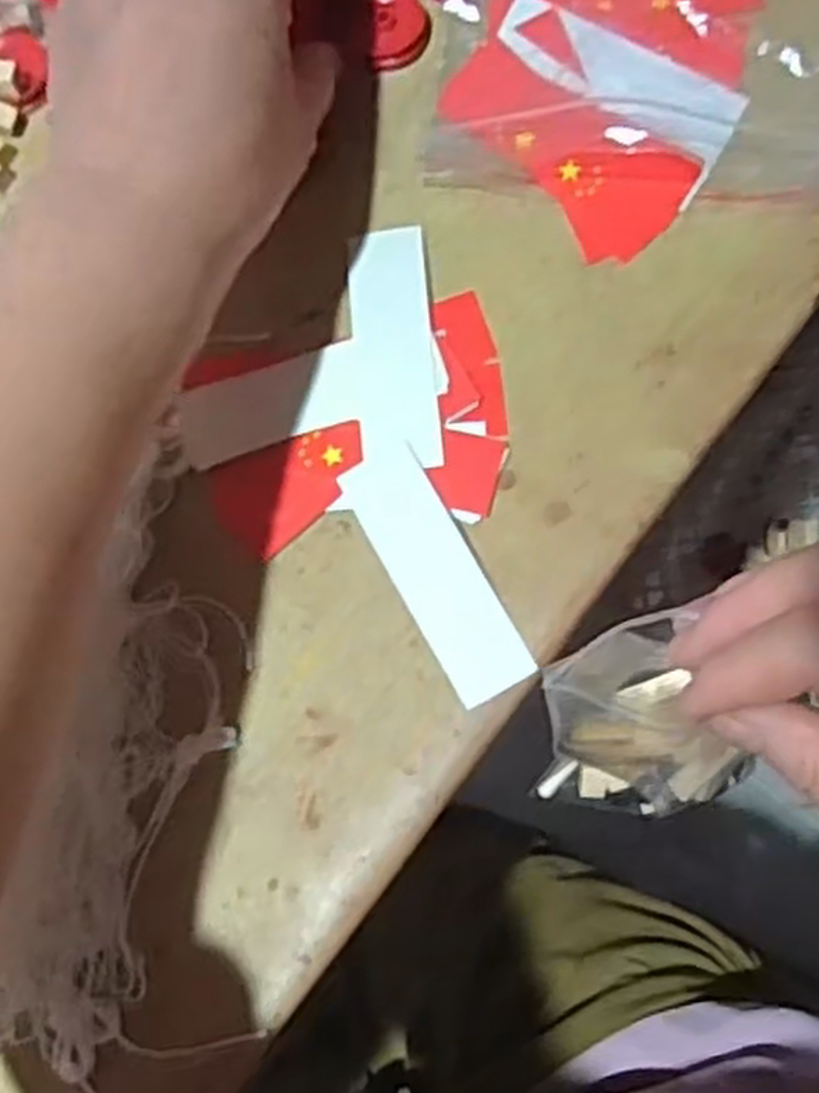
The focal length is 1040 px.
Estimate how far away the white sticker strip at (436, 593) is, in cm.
34.0
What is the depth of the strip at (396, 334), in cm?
35.0
